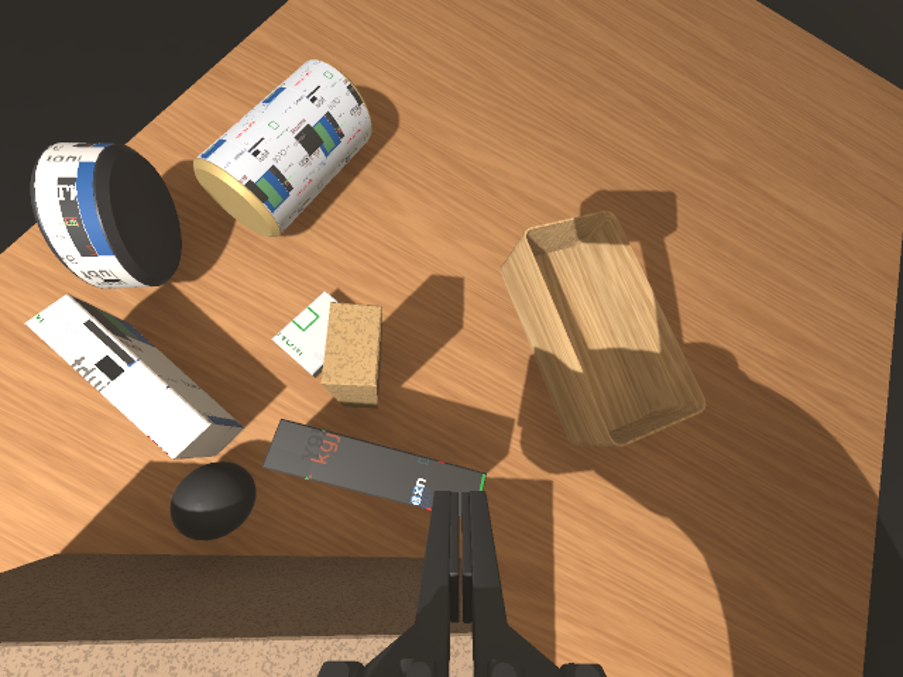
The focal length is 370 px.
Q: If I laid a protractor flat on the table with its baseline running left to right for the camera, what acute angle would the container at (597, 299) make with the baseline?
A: ~70°
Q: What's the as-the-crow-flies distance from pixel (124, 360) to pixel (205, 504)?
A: ~3.5 in
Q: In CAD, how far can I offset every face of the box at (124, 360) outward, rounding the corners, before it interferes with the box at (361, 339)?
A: ~2.6 in
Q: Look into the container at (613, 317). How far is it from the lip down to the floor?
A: ~2.1 in
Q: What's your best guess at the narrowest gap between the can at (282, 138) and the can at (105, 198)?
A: ~0.9 in
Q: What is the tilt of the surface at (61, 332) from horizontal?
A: ~0°
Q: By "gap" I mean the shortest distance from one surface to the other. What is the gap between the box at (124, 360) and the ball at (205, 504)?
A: ~0.2 in
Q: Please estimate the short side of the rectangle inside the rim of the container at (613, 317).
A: ~3.1 in
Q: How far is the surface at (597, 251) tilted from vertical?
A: ~0°
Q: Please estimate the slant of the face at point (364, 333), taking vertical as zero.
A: ~90°
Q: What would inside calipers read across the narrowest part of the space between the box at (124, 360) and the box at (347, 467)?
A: ~1.4 in
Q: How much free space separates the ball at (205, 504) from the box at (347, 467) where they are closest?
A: ~0.8 in
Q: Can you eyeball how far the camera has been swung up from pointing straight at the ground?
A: ~19°
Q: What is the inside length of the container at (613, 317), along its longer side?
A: ~6.3 in
